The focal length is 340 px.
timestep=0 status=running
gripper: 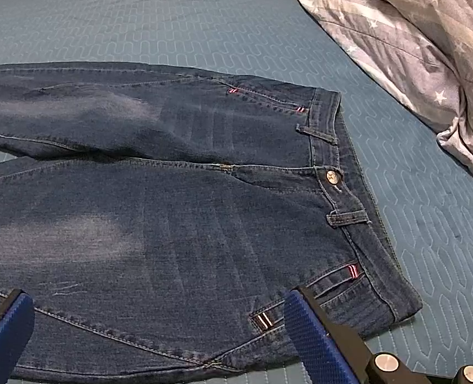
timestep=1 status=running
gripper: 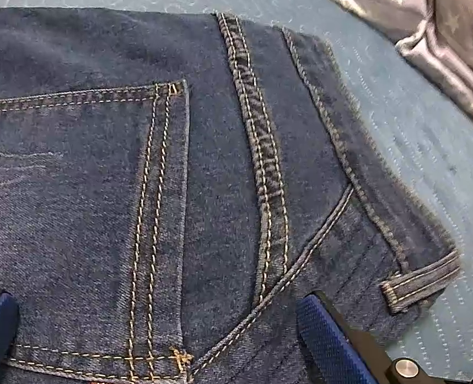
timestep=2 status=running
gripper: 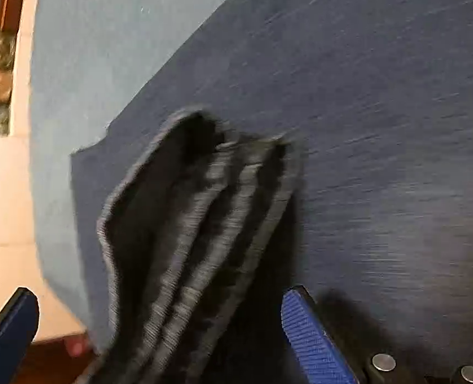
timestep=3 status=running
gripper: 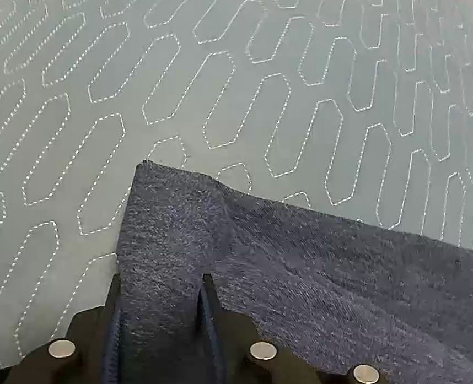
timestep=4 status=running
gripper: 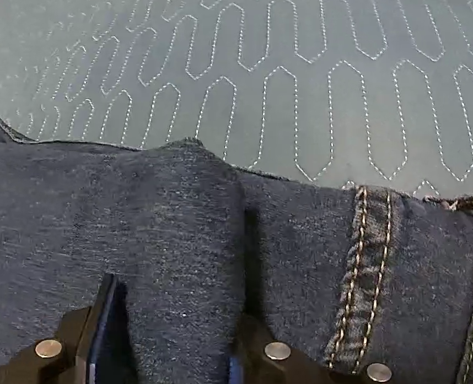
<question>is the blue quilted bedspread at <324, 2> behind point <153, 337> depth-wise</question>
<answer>Yes</answer>
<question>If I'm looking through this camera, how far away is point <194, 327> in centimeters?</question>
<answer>8.9</answer>
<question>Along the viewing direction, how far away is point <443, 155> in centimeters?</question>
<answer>12.8</answer>
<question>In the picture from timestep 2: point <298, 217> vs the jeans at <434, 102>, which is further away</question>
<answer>point <298, 217></answer>
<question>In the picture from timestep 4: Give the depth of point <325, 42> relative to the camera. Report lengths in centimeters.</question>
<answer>16.6</answer>
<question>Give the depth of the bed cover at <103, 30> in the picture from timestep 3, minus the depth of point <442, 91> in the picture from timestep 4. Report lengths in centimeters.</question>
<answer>6.4</answer>
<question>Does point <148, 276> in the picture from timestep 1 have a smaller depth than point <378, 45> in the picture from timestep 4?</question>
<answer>Yes</answer>
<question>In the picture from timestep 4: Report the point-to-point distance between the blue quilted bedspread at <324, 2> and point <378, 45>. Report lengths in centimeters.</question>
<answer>5.1</answer>
